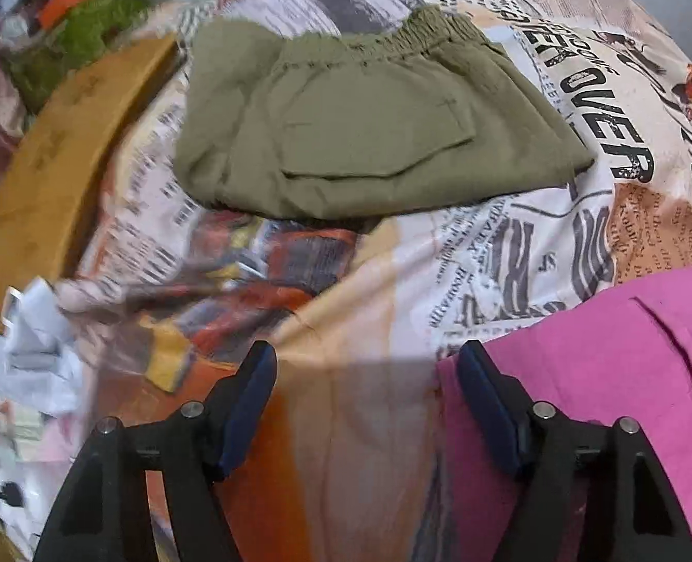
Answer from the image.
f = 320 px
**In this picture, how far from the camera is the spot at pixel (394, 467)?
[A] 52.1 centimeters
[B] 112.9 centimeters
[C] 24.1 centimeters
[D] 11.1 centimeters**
[D] 11.1 centimeters

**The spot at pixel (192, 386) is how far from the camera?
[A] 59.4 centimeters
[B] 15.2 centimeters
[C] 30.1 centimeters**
[B] 15.2 centimeters

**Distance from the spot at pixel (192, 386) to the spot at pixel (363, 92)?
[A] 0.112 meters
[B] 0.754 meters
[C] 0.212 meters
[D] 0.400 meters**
[C] 0.212 meters

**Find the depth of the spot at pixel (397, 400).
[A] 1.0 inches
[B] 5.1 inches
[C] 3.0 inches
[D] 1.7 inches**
[B] 5.1 inches

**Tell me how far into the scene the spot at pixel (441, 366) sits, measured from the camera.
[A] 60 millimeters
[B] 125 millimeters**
[B] 125 millimeters

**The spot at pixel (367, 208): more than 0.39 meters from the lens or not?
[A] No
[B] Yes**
[A] No

